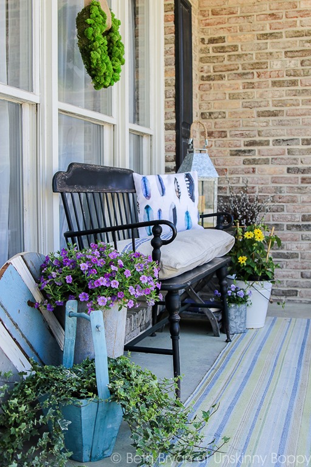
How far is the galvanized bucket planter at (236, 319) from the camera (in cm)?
350.8
